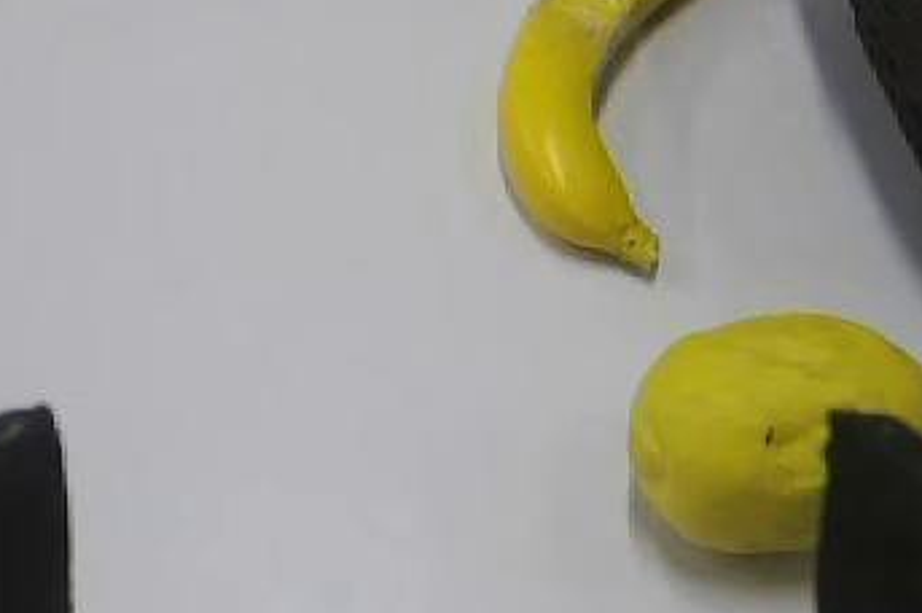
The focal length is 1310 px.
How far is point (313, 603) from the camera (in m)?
0.37
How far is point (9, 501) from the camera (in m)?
0.10
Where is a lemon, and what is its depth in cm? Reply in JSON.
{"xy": [729, 415], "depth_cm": 34.7}
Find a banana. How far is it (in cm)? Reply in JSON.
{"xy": [563, 173], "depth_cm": 44.8}
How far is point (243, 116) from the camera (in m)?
0.50
